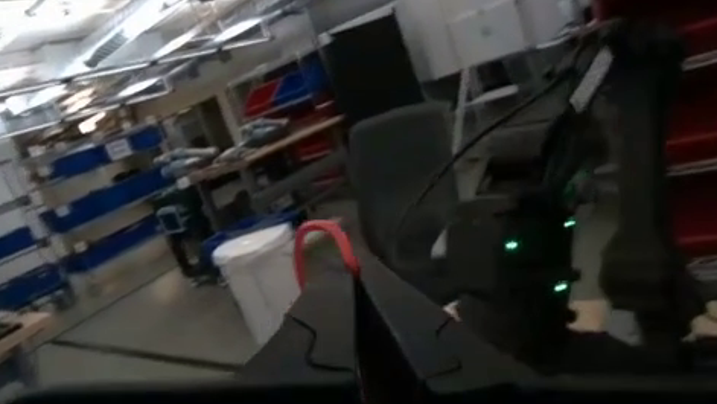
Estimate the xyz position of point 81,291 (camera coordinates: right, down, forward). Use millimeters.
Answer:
(-2798, 909, 4762)

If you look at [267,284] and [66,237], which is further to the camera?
[66,237]

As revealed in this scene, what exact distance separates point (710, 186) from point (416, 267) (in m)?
1.015

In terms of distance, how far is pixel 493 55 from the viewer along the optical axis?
484.7 centimetres

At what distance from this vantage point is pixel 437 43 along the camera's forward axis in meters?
5.060

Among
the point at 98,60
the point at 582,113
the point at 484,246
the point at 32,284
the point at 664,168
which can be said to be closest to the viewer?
the point at 484,246

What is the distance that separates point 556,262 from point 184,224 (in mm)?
3969

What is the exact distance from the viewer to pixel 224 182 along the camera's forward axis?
3984mm

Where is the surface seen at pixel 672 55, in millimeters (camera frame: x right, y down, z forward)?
(345, -162, 566)

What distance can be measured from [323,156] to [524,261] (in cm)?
392.4

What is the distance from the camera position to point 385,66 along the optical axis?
4.937 metres

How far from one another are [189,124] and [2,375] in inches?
151.21

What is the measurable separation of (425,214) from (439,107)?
36.7 centimetres

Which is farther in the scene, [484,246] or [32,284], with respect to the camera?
[32,284]

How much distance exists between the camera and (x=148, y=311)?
160.99 inches

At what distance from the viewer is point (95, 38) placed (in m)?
5.173

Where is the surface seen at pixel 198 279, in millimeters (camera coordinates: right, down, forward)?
(-1418, 687, 4272)

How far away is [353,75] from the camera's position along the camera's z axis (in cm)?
488.5

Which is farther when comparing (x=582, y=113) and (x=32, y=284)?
(x=32, y=284)

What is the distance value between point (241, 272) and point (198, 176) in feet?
4.882

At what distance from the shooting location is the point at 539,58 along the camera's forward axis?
3401 millimetres

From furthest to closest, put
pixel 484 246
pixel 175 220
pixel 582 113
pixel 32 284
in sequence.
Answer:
pixel 32 284, pixel 175 220, pixel 582 113, pixel 484 246

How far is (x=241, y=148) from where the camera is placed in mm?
3944
